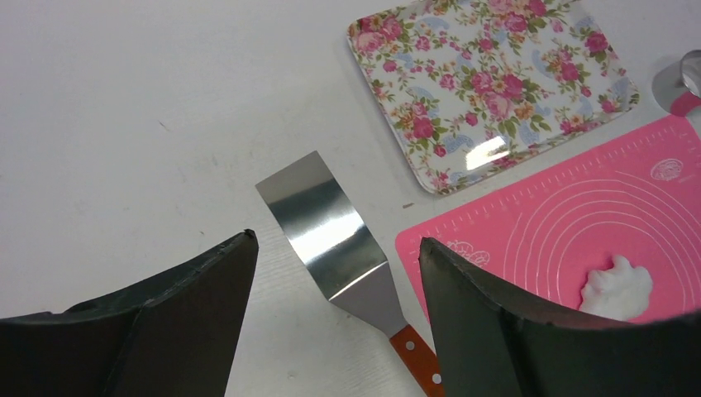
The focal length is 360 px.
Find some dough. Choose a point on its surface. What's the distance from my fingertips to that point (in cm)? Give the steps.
Where the fingertips would meet: at (336, 243), depth ≈ 14.9 cm
Dough: at (617, 289), depth ≈ 34.9 cm
Forward = object depth − fingertip depth = 34.9 − 14.9 = 20.0 cm
Right of the fingertips ≈ 27.0 cm
Down from the fingertips ≈ 6.9 cm
Total distance = √(forward² + right² + down²) = √(20.0² + 27.0² + 6.9²) = 34.3 cm
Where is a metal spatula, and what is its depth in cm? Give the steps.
Position in the image: (331, 240)
Edges: (330, 302), (388, 264)
Size in the image = √((388 − 330)² + (302 − 264)²) = 69 px
Physical size ≈ 6.6 cm
Depth = focal length × physical size / size in the image = 360 × 6.6 / 69 = 34.4 cm
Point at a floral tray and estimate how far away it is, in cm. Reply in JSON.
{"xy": [495, 74], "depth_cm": 40.6}
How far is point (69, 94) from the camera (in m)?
0.347
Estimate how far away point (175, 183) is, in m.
0.341
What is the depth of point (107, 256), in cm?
32.0
